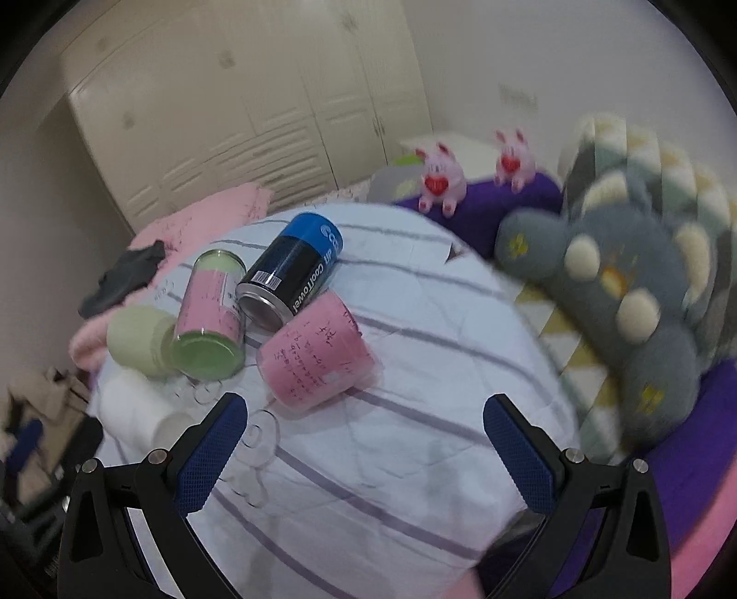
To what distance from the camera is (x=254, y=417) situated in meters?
0.20

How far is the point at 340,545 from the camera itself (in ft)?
0.41

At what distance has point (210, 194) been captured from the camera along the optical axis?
161.3 centimetres

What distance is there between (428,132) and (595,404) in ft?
6.40

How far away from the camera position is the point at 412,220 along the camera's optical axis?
0.33m

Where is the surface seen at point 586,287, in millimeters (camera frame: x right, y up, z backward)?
(453, 58, -444)

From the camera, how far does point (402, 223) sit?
12.81 inches

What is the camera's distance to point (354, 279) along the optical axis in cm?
27.4

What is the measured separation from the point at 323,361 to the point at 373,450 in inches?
2.53

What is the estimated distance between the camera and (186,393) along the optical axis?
0.23 m

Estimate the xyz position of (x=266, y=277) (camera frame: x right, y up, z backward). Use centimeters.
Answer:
(-7.8, 3.1, -21.9)

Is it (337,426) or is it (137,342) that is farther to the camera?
(137,342)

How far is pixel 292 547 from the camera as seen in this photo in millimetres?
126

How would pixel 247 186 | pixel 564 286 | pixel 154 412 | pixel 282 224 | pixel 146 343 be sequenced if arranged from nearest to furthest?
pixel 154 412 → pixel 146 343 → pixel 282 224 → pixel 564 286 → pixel 247 186

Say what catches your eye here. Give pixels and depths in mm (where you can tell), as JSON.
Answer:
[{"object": "white cup", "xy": [138, 410], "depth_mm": 156}, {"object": "grey plush toy", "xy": [645, 294]}, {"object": "pink cup", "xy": [318, 355], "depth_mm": 159}]

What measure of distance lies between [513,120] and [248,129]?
59.19 inches

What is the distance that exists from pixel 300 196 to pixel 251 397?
6.108ft

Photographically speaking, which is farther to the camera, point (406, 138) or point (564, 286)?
point (406, 138)
